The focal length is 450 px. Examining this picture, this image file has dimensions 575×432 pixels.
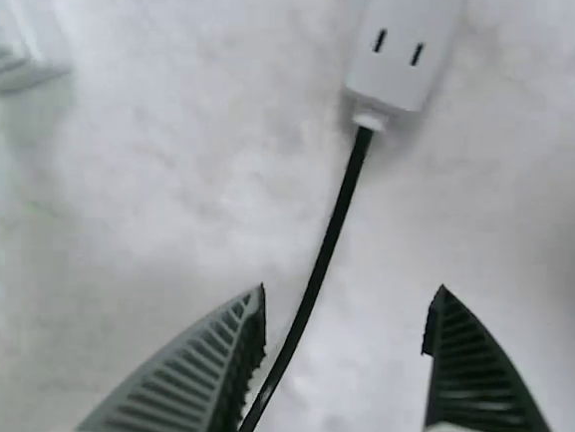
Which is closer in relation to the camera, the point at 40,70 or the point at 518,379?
the point at 518,379

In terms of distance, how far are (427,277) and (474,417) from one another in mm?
84

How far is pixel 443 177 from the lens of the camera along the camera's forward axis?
0.153 m

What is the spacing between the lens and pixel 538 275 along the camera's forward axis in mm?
161

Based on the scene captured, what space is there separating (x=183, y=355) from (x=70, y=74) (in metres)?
0.107

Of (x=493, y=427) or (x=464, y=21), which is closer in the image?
(x=493, y=427)

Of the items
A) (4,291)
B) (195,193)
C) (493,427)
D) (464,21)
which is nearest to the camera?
(493,427)

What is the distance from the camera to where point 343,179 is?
0.508ft

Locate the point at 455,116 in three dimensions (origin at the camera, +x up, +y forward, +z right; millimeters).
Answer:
(32, 147, 54)

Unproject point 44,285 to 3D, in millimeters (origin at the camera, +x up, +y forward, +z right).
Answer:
(-28, 180, -96)

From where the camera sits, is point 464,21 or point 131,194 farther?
point 131,194

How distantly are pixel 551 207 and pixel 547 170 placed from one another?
0.043 ft

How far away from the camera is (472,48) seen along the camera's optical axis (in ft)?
0.460

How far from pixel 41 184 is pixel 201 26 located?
8.3cm

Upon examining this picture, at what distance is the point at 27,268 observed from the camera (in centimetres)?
17.8

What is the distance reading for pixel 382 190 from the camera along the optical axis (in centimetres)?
15.6

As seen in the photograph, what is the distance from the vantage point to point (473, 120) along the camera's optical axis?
14.7 cm

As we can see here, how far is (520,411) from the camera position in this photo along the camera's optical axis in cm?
8.3

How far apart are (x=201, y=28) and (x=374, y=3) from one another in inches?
2.12

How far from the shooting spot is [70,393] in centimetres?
19.4

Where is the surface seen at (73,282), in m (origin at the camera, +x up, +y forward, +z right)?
(-0.026, 0.178, -0.084)

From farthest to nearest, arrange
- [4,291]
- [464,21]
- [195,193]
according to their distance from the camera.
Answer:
[4,291] → [195,193] → [464,21]

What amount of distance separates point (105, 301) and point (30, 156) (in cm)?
6.1
